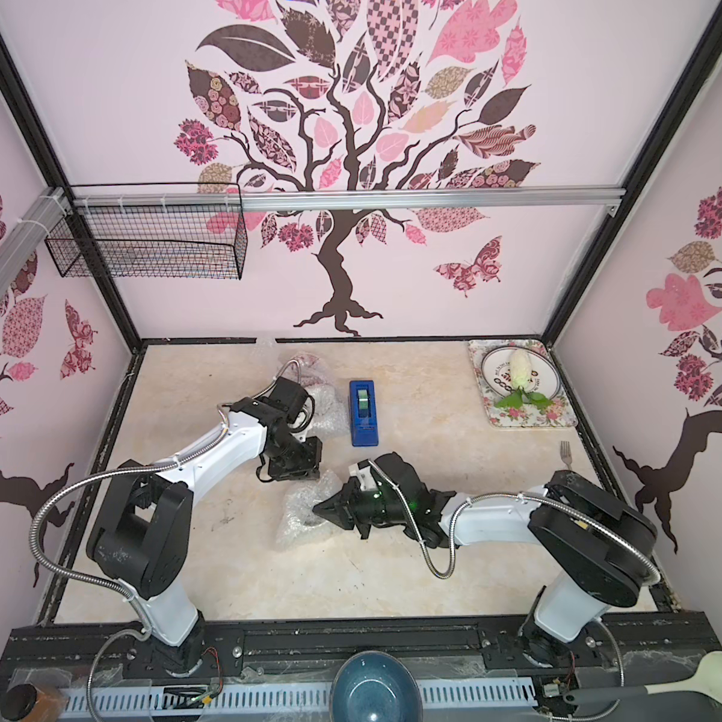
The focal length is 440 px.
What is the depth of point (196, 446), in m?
0.549
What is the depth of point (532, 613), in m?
0.661
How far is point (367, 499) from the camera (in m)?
0.761
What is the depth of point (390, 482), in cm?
67.9
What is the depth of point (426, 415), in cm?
107.0
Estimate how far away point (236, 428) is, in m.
0.603
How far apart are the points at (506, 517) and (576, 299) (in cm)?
82.5
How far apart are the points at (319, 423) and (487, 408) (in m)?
0.431
